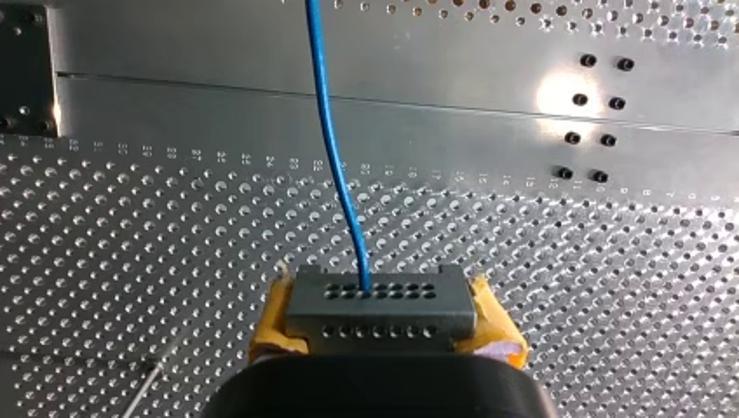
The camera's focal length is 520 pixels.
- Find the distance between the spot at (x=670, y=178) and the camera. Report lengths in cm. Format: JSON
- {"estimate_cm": 44.4}
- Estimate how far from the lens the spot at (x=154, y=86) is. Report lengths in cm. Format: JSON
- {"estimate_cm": 41.7}
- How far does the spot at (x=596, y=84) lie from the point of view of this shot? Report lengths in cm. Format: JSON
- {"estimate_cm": 42.0}
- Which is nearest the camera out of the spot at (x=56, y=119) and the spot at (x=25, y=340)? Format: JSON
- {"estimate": "spot at (x=56, y=119)"}
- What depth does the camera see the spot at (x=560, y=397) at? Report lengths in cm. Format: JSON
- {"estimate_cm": 50.8}
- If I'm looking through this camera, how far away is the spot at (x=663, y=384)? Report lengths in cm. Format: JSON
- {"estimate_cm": 50.6}
